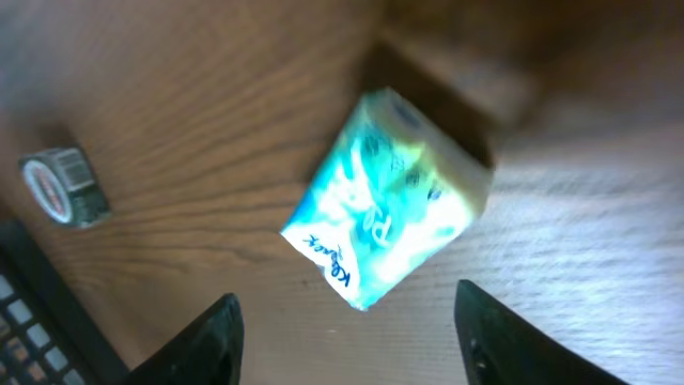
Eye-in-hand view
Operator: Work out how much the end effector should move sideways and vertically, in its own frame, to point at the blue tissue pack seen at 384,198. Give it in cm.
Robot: The gripper should go 1.4 centimeters right and 2.4 centimeters up.
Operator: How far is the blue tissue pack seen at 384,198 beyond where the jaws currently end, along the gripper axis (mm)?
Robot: Roughly 26 millimeters ahead of the tips.
